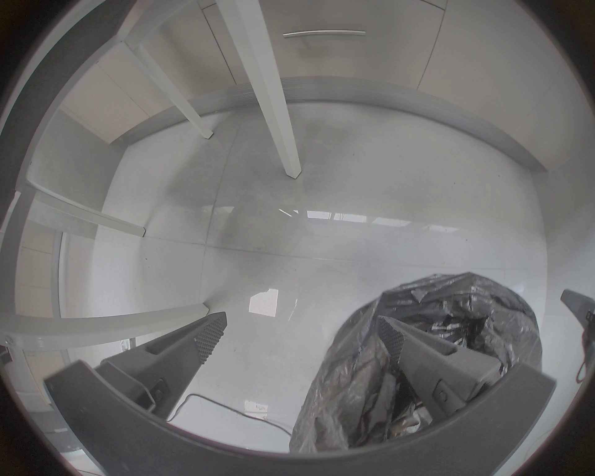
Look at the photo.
From this vantage point, how far off is point (x=431, y=167)?
Options: 165 mm | 311 mm
Answer: 311 mm
Work out how much farther point (x=301, y=96) lies from the camera than point (x=419, y=209) does.
Options: 135 mm | 85 mm
Answer: 85 mm
what is distance of point (x=332, y=158) to the camera
Options: 344 mm | 162 mm
Answer: 344 mm
What distance is point (x=262, y=235) from the camera at?
Options: 192 mm | 328 mm
Answer: 328 mm
Estimate the distance between the camera and point (x=395, y=140).
Options: 336 mm | 651 mm
Answer: 336 mm
Estimate the distance between the camera and point (x=402, y=119).
Options: 348 mm | 585 mm
Answer: 348 mm
How far is point (x=419, y=209) away from point (x=332, y=158)?
Options: 227 mm | 116 mm
Answer: 227 mm
